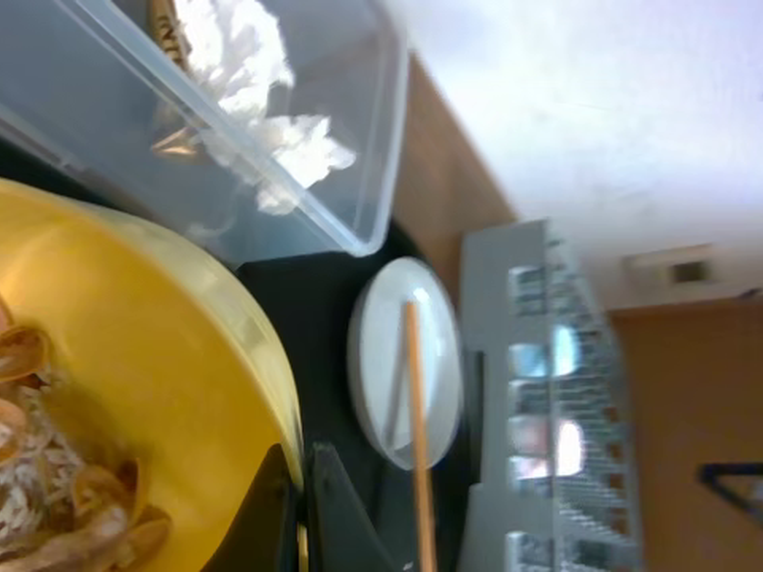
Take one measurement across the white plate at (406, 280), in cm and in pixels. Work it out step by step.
Physical size ≈ 18.2 cm
Edge pixels: (396, 261), (413, 467)
Size in the image = √((413 - 396)² + (467 - 261)²) = 207 px
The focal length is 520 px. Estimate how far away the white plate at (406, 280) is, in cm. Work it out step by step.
Depth = focal length · physical size / size in the image = 520 · 18.2 / 207 = 45.7 cm
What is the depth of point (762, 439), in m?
0.839
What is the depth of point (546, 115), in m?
0.676
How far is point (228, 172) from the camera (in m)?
0.287
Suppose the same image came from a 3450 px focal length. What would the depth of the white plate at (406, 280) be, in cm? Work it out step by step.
Depth = focal length · physical size / size in the image = 3450 · 18.2 / 207 = 303.3 cm
